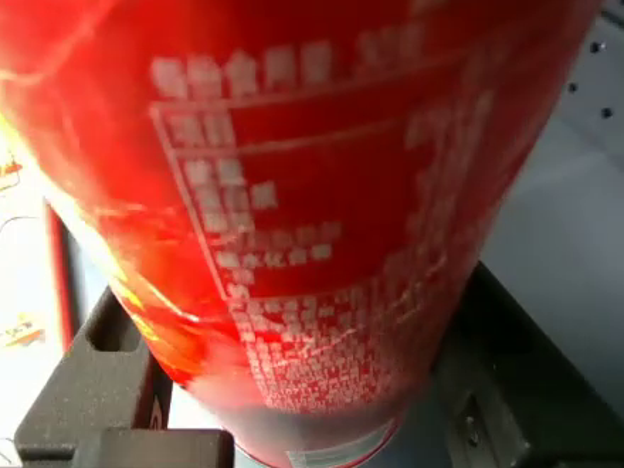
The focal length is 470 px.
Camera-to-point x=614, y=75 range (cm)?
Answer: The camera is 22.3 centimetres from point x=614, y=75.
Estimate the true distance between point x=619, y=6 and point x=64, y=250. (Unit: cm)
Answer: It comes to 27.7 centimetres.
Along the viewing direction, how far away is point x=64, y=250 (cm)?
Answer: About 22.4 centimetres from the camera.
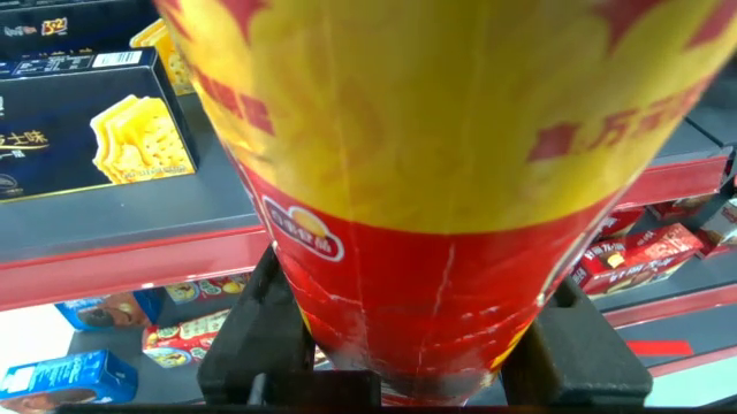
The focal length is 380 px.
Camera-to-point x=574, y=395 range (cm)?
Answer: The camera is 6.7 centimetres from point x=574, y=395.
Estimate the true distance between point x=402, y=328 and point x=53, y=112. (Unit: cm)
Answer: It comes to 33.3 centimetres.
Along the viewing direction, how far away is point x=74, y=48 (cm)?
Answer: About 36.9 centimetres from the camera.
